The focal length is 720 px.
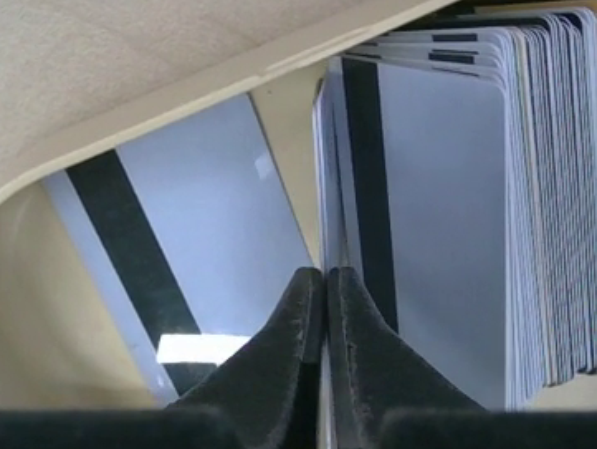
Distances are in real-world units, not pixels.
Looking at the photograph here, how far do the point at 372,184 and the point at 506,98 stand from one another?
45 millimetres

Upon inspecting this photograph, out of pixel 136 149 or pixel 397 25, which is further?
pixel 136 149

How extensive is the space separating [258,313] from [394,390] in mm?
121

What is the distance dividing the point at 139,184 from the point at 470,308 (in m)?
0.087

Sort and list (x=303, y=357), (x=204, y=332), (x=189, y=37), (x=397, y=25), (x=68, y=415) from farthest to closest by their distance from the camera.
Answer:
1. (x=204, y=332)
2. (x=189, y=37)
3. (x=397, y=25)
4. (x=303, y=357)
5. (x=68, y=415)

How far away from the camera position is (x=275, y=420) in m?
0.075

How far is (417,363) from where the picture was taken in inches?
3.65

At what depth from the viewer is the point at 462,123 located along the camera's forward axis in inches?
5.77

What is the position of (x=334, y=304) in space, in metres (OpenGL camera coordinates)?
(0.006, -0.013, -0.120)

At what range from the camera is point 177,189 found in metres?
0.186

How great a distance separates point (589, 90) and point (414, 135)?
38 millimetres

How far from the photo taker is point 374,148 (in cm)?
17.0

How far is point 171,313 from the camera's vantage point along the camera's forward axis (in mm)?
196

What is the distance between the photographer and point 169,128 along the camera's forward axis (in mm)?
180

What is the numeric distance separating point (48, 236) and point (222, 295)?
0.156ft

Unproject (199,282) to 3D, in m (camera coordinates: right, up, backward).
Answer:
(-0.026, -0.015, -0.195)

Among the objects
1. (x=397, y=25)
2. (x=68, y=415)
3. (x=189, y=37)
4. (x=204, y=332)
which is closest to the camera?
(x=68, y=415)

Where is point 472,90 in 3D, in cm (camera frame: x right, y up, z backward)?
(3.5, 2.7, -14.3)

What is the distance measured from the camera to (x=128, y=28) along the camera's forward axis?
17.5 centimetres

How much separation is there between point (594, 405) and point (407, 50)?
158 millimetres

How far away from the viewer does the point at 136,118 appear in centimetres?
16.1

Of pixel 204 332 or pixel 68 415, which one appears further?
pixel 204 332

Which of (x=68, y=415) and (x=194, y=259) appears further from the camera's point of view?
(x=194, y=259)
